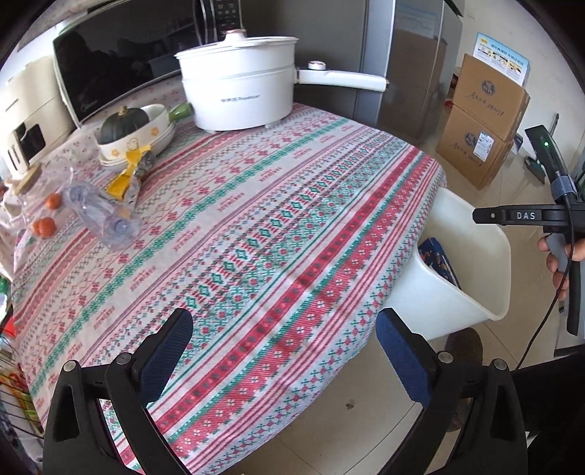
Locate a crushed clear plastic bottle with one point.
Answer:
(102, 212)

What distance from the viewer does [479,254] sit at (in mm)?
370

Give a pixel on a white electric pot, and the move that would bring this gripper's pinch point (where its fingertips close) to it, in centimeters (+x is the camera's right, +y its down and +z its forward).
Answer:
[238, 88], offset (-7.7, -29.0, 16.0)

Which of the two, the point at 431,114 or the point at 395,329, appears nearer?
the point at 395,329

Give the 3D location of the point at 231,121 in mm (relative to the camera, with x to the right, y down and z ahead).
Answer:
(-97, -220, 343)

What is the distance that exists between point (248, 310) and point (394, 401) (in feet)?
1.429

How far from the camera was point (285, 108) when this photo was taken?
1.230 feet

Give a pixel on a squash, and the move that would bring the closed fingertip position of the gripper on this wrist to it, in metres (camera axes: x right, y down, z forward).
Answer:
(124, 125), offset (-0.270, -0.237, 0.129)

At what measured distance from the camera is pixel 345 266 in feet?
0.706

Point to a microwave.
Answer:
[121, 62]

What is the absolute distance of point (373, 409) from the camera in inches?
14.36

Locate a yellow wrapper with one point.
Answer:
(126, 175)

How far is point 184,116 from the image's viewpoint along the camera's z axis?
33.7cm

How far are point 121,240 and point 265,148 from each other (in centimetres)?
25.6

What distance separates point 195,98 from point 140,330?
373mm

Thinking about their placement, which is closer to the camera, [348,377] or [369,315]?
[369,315]

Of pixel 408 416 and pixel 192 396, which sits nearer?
pixel 192 396

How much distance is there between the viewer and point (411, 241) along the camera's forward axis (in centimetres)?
23.3

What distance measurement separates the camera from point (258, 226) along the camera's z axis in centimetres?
24.6

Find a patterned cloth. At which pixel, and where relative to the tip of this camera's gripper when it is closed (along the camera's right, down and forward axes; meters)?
(256,227), offset (-0.033, -0.056, 0.115)

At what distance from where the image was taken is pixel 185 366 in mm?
162

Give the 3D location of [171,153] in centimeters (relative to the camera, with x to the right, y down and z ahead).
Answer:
(-20.9, -17.0, 34.5)

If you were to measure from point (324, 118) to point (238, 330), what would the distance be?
0.429 meters
